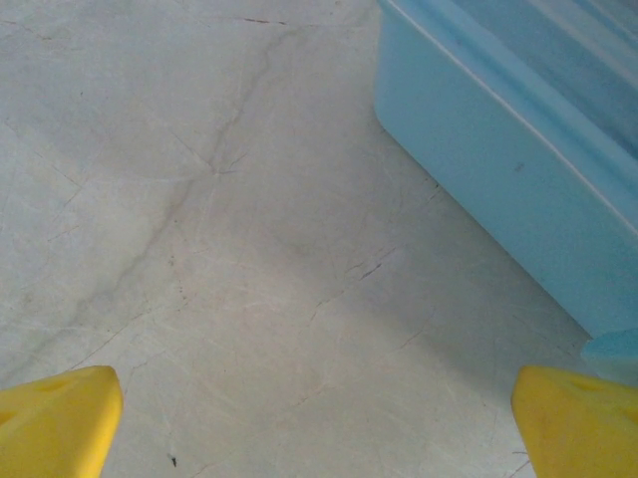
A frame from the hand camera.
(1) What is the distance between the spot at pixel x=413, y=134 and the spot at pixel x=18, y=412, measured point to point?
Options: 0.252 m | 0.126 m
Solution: 0.126 m
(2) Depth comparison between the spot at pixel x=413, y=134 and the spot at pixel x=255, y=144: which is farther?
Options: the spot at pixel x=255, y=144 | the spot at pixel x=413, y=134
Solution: the spot at pixel x=255, y=144
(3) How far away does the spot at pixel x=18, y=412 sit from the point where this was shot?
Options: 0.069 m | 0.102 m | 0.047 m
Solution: 0.069 m
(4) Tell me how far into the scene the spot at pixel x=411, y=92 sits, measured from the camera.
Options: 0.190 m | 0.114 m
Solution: 0.114 m
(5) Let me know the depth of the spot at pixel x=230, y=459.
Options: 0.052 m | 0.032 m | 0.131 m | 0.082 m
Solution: 0.131 m
